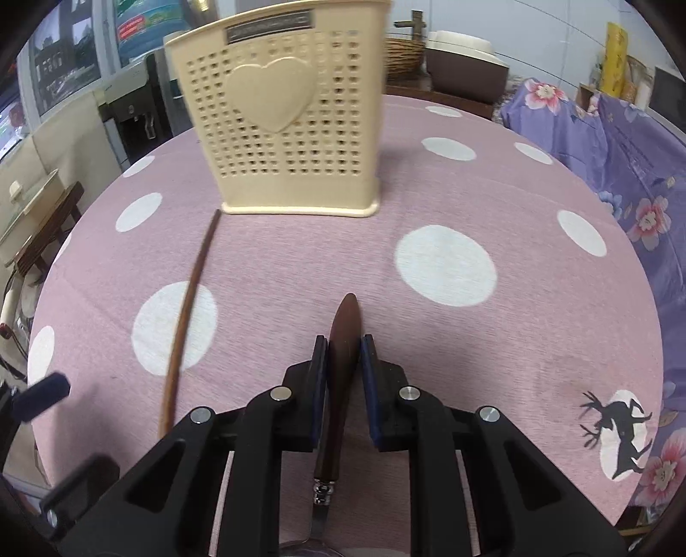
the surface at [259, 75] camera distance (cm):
11.4
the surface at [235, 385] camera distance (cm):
11.8
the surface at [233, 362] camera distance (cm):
12.6
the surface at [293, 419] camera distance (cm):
6.9
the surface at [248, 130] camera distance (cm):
14.6
